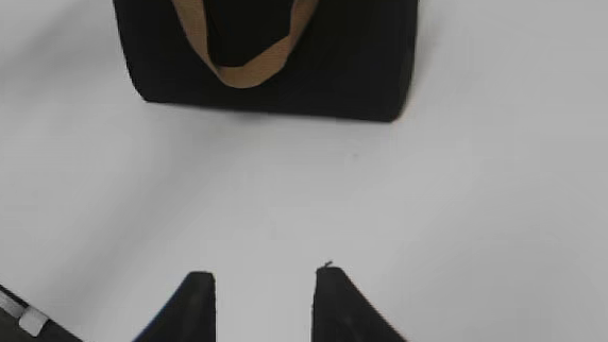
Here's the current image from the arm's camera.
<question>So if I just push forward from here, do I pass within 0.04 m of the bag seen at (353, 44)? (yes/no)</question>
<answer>No.</answer>
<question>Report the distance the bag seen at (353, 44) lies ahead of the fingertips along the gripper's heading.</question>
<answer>31.8 cm.</answer>
